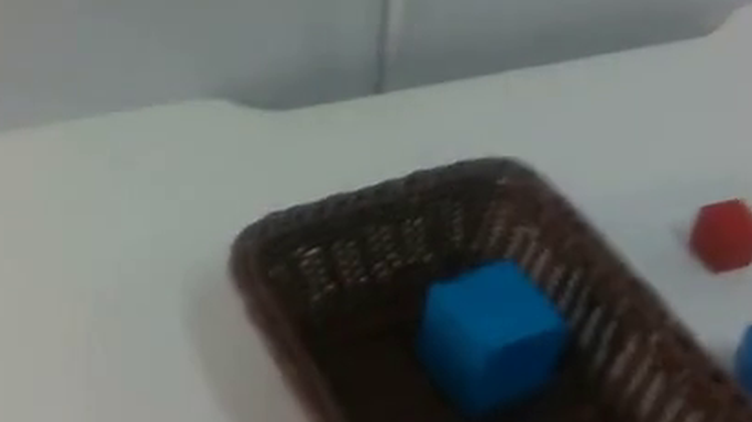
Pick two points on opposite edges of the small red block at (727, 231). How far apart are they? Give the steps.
Real size ≈ 4.1 cm
Endpoints: (727, 200), (727, 270)
Size in pixels = 270 − 200 = 70 px
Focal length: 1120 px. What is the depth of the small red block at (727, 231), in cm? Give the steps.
Depth = focal length × real size ÷ size in pixels = 1120 × 4.1 ÷ 70 = 65.6 cm
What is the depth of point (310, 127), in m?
0.765
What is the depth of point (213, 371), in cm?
60.9
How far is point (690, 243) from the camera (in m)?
0.687
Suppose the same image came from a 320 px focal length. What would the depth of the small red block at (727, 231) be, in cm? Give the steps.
Depth = focal length × real size ÷ size in pixels = 320 × 4.1 ÷ 70 = 18.7 cm
